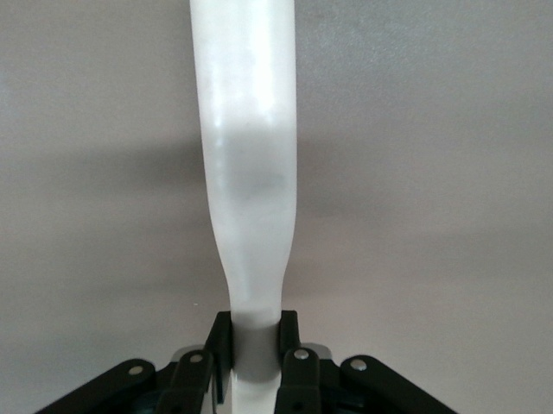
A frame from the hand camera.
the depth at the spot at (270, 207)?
Approximately 0.135m
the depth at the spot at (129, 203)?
Approximately 0.229m
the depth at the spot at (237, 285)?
Approximately 0.142m
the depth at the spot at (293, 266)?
Approximately 0.240m
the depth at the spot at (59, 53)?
Approximately 0.200m
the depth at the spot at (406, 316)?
Approximately 0.250m
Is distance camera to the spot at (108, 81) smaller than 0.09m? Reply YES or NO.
NO
